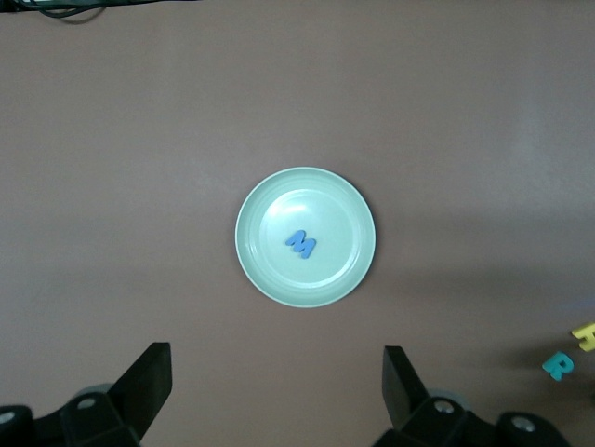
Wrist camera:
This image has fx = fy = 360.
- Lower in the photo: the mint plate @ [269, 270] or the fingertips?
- the fingertips
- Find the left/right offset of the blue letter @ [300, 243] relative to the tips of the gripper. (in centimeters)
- 1.0 centimeters to the right
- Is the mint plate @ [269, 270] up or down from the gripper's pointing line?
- down
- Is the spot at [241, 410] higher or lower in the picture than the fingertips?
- lower
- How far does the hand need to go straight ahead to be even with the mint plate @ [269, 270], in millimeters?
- approx. 371 millimeters
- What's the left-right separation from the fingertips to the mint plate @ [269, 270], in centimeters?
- 3.7 centimeters to the left
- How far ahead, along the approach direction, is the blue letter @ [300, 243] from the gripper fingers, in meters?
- approx. 0.365 meters
